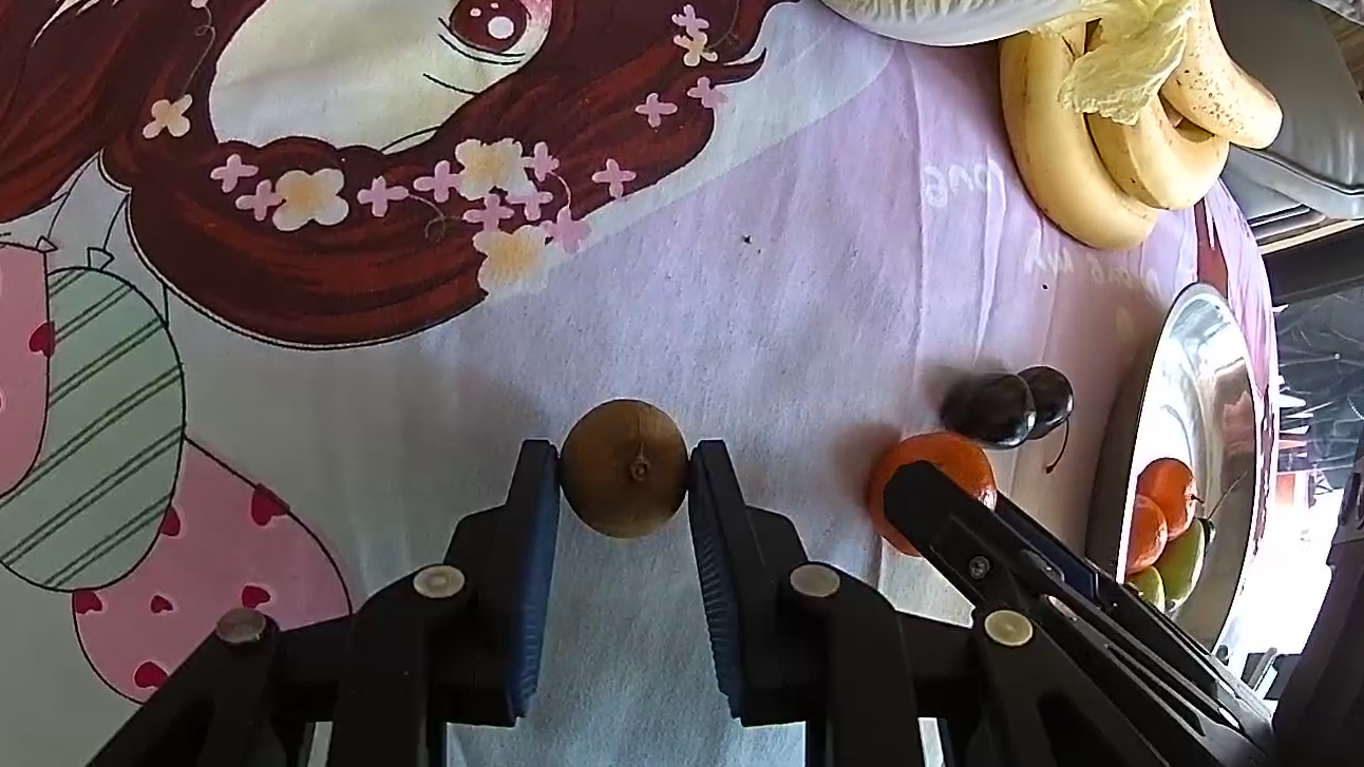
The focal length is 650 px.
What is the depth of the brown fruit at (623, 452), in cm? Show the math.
Real span ≈ 2.8 cm
Edges: (623, 399), (623, 539)
Span in pixels = 539 − 399 = 140 px
Distance = focal length × real span / span in pixels = 650 × 2.8 / 140 = 13.0 cm
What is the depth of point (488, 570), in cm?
8.2
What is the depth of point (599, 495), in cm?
11.9
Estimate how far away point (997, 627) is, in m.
0.062
